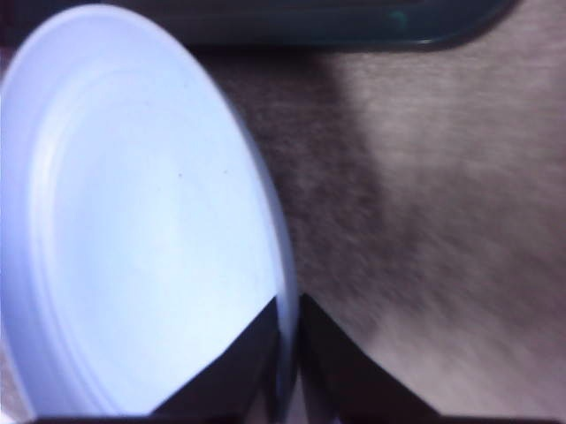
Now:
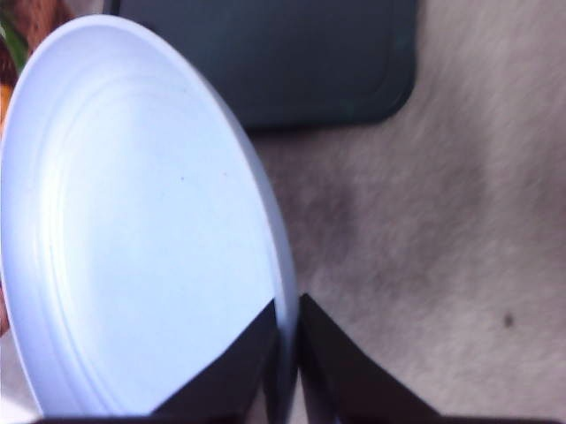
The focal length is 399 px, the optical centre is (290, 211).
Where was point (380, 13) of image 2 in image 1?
out of view
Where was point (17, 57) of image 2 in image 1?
out of view
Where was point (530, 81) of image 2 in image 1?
out of view
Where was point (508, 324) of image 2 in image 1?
out of view
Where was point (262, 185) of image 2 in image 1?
moved
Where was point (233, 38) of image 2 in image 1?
out of view
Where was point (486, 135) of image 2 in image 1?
out of view
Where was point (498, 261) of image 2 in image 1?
out of view
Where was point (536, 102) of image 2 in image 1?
out of view
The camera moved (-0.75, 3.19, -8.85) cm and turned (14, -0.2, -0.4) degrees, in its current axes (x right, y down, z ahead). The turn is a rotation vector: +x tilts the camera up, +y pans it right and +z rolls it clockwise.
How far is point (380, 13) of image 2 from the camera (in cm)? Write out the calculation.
Same point in image 1: out of view, so can't triangulate
Depth ≈ 21.1 cm
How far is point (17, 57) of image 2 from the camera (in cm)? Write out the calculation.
Same point in image 1: out of view, so can't triangulate
Depth ≈ 34.3 cm
